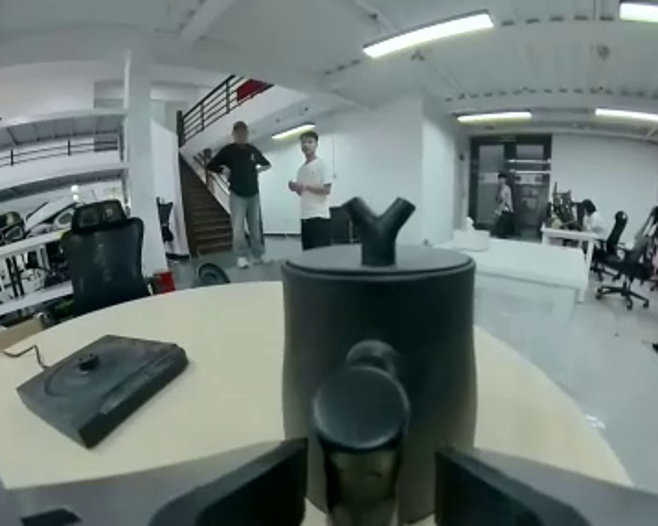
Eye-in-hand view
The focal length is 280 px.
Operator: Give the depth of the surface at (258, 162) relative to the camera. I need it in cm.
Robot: Around 347.3 centimetres
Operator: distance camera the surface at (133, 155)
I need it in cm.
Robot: Around 228.1 centimetres
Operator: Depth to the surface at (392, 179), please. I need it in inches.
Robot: Around 189.3 inches
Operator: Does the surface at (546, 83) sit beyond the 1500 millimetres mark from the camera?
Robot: Yep
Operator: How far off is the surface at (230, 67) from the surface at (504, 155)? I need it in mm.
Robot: Around 5051 millimetres
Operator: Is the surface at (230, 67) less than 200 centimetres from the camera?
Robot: Nope
